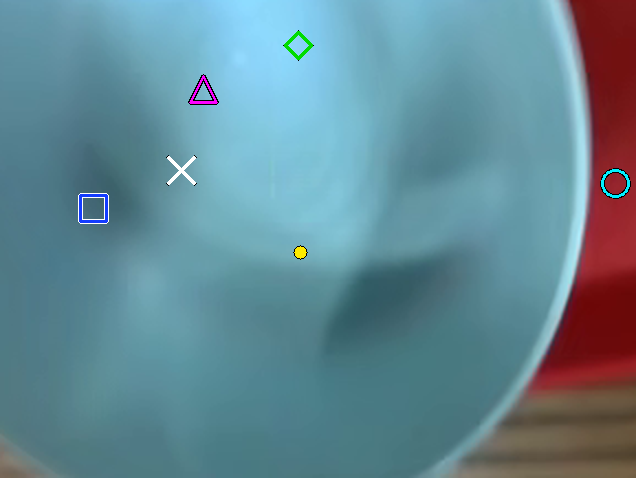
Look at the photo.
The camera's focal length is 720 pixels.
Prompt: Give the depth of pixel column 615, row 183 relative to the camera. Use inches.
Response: approx. 5.0 in

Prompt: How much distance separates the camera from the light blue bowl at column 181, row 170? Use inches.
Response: approx. 6.1 in

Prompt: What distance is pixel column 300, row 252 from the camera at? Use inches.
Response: approx. 5.9 in

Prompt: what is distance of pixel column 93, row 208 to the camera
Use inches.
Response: approx. 6.1 in

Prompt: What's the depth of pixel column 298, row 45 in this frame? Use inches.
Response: approx. 5.5 in

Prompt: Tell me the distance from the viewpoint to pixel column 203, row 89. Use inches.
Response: approx. 5.8 in

